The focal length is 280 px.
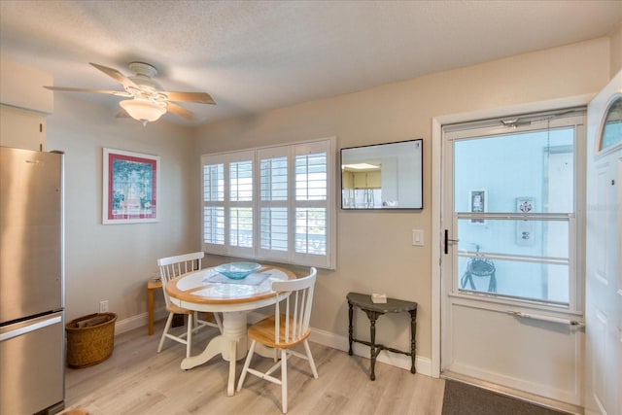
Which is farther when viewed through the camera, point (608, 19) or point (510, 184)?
point (510, 184)

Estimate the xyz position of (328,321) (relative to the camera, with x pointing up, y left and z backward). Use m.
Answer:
(-1.12, -0.17, -2.80)

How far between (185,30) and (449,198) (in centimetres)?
220

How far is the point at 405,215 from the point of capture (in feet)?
7.90

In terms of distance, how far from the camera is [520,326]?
2084 millimetres

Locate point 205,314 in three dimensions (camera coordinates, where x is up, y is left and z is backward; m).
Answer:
(-1.29, 1.27, -3.42)

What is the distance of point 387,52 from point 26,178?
2.45 metres

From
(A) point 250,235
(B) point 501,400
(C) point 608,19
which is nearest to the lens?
(C) point 608,19

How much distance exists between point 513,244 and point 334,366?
1.73 m

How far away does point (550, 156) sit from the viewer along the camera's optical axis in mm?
1994

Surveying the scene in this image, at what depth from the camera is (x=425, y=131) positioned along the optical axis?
7.63ft

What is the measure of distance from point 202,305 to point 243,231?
144 centimetres

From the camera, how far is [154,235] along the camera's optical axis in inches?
134

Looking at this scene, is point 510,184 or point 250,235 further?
point 250,235

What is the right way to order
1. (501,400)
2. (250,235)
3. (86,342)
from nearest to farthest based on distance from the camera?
(501,400)
(86,342)
(250,235)

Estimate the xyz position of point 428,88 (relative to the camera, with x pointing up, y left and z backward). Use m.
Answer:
(0.96, -0.95, -2.31)

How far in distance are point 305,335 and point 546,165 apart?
211cm

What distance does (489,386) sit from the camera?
2145 mm

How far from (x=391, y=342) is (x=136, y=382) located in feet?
6.82

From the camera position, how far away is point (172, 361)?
8.27ft

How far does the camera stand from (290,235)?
9.71 ft

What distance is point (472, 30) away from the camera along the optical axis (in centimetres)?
170
